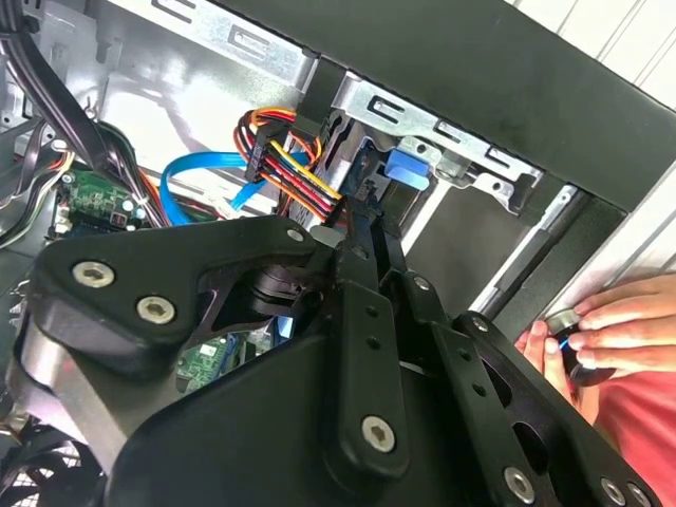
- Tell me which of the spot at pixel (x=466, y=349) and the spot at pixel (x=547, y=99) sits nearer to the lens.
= spot at pixel (x=466, y=349)
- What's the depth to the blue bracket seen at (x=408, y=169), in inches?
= 6.1
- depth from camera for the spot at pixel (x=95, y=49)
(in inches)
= 8.5
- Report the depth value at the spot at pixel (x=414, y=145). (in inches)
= 6.1
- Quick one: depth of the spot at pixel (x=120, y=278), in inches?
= 2.8
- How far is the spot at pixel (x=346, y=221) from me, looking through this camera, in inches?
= 5.6
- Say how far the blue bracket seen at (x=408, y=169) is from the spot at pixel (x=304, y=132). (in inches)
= 1.6
